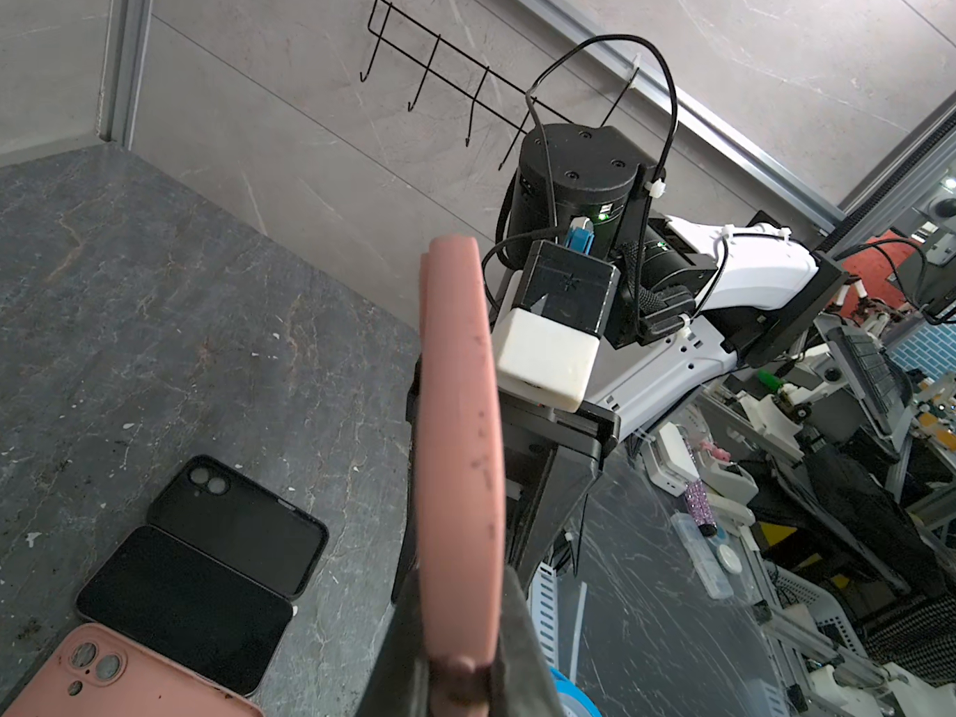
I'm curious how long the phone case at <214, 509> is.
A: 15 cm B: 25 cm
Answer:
A: 15 cm
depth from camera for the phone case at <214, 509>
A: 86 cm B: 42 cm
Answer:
B: 42 cm
